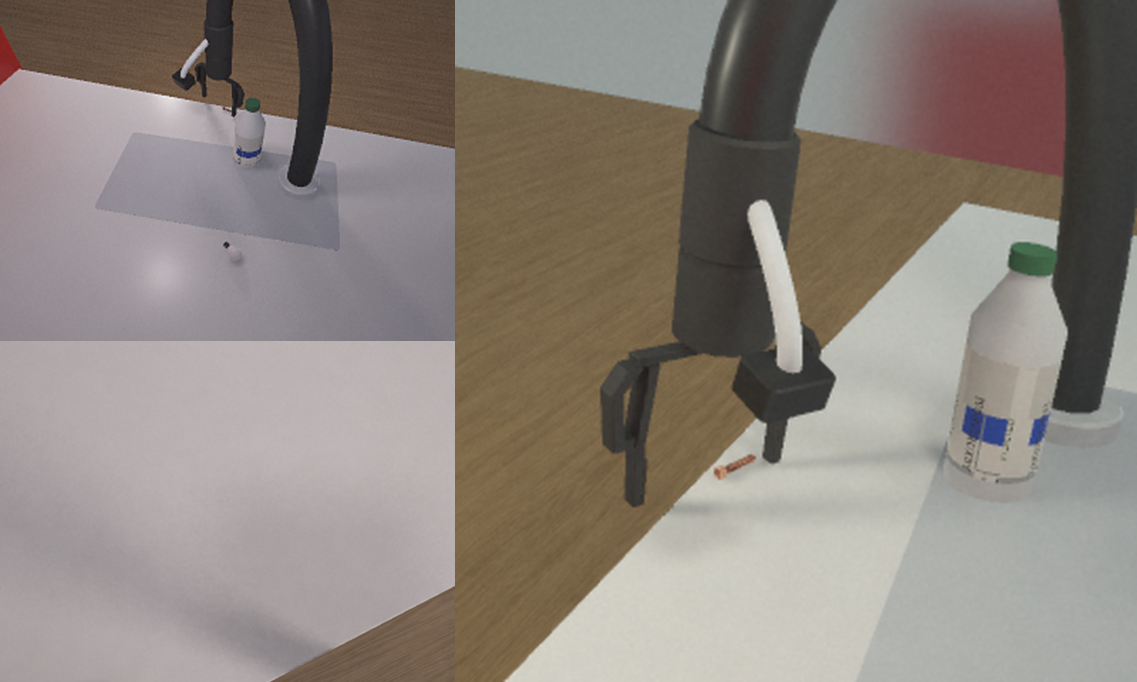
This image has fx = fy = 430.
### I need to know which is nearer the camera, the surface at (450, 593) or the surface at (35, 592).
the surface at (35, 592)

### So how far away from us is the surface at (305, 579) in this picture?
about 0.118 m

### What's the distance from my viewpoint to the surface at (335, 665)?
about 0.995 m

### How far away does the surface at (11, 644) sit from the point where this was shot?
about 0.132 m

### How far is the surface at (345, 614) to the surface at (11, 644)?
about 0.094 m

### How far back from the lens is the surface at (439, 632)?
about 0.947 m

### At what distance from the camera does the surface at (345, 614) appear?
about 0.120 m

